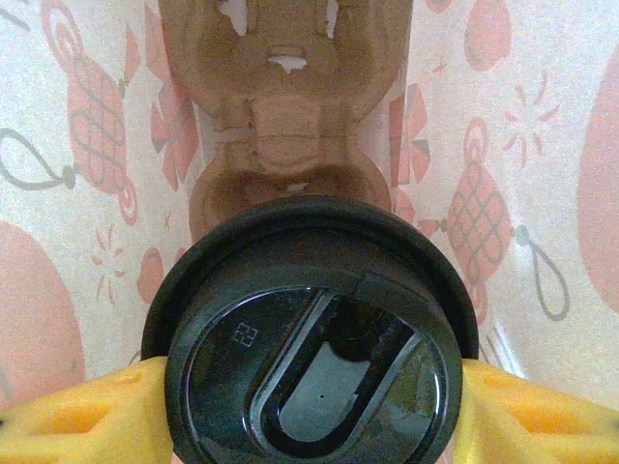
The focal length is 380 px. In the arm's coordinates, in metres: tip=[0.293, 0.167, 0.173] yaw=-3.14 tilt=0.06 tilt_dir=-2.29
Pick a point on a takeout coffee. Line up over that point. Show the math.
Takeout coffee: at (314, 359)
Where the gripper would land: (311, 382)
Offset right in the image ≈ 0.001 m
Offset up in the image ≈ 0.013 m
Image right, in the arm's axes = (cos(yaw), sin(yaw)) = (cos(-3.14), sin(-3.14)) = (-1.000, -0.002)
Image up, in the arm's axes = (-sin(yaw), cos(yaw)) = (0.002, -1.000)
Move = offset right × image right + offset up × image up = 0.001 × (-1.000, -0.002) + 0.013 × (0.002, -1.000) = (-0.001, -0.013) m
New position = tip + move = (0.293, 0.167) + (-0.001, -0.013) = (0.292, 0.154) m
Distance to move = √((-0.001)² + (-0.013)²) = 0.013 m
Lined up already (within 0.02 m)? 0.013 < 0.02, so yes
